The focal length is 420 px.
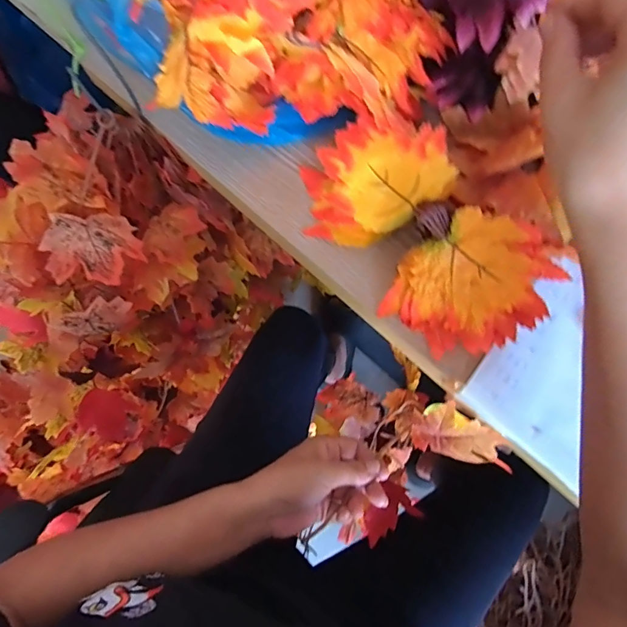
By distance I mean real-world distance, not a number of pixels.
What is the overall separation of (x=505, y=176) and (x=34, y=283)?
443mm

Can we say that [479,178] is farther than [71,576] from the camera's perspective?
Yes

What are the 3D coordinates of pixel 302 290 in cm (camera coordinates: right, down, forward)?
(-2.9, -5.9, 110.2)

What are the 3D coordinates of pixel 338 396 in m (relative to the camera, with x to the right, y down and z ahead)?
(0.031, 0.105, 0.536)

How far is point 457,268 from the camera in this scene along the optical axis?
12.71 inches

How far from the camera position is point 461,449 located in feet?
1.328

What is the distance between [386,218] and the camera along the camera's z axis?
34.6cm

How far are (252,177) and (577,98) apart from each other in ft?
0.906

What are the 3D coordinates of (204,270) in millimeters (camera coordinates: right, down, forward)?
(-149, -59, 579)

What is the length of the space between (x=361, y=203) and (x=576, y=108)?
17.8cm

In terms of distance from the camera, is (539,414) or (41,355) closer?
(539,414)

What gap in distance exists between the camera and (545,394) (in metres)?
0.347

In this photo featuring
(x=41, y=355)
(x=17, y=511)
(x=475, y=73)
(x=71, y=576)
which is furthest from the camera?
(x=41, y=355)

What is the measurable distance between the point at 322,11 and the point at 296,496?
0.397m

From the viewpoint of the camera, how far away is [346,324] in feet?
3.479

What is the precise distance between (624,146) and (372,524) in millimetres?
524

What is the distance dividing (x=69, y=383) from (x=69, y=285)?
0.556ft

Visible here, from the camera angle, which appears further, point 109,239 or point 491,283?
point 109,239

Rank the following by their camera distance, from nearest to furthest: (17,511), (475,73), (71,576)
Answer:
(71,576) < (475,73) < (17,511)

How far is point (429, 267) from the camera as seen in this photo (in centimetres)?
33.2

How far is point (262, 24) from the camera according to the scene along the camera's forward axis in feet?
1.015

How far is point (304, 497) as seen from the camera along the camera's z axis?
34.7 centimetres

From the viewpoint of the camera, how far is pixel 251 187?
40.8 centimetres
